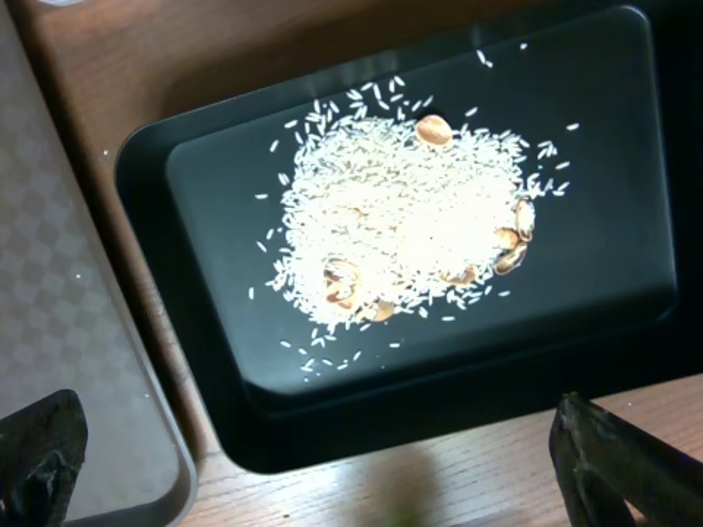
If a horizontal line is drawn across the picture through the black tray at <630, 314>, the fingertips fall below it.
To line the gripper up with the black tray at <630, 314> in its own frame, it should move 17.5 cm to the right and 6.4 cm down.
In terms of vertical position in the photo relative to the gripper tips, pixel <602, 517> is further down.
